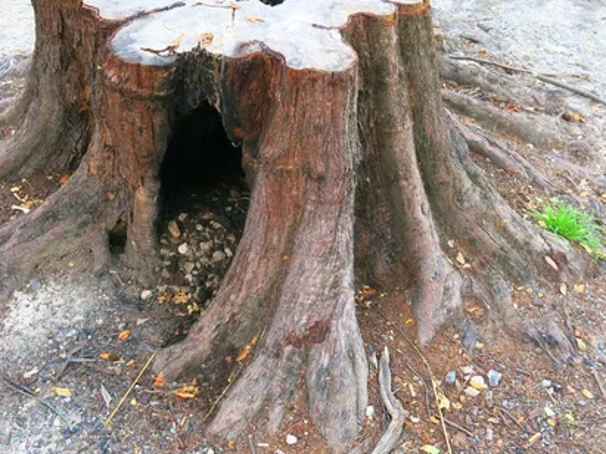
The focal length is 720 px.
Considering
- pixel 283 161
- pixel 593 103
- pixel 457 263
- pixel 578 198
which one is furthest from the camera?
pixel 593 103

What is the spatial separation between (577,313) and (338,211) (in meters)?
1.24

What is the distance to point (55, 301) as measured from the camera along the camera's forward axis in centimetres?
308

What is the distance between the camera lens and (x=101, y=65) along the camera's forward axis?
110 inches

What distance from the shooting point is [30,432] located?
264 cm

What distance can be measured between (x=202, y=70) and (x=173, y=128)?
0.36 m

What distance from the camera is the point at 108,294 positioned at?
3097 millimetres

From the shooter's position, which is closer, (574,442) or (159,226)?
(574,442)

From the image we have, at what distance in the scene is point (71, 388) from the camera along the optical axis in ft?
9.12

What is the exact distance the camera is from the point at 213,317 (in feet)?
9.25

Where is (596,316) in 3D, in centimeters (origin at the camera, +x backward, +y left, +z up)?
(-321, -127, -39)

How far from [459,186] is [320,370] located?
1.10 m

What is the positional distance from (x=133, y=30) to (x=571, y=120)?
3.06 meters

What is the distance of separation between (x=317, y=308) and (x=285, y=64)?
0.91 m

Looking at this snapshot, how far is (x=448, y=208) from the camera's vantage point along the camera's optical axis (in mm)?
3199

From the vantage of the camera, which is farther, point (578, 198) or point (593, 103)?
point (593, 103)

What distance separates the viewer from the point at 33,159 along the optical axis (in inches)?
141

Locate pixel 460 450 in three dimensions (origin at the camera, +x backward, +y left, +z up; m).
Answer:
(-2.60, -0.56, -0.79)

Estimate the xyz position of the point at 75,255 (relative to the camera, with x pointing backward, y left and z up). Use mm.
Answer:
(-3171, 1019, -129)

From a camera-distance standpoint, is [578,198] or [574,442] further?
[578,198]

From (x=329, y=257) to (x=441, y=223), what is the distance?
2.37ft

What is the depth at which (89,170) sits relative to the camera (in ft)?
10.3

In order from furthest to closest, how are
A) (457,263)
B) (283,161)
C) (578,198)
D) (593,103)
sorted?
(593,103)
(578,198)
(457,263)
(283,161)
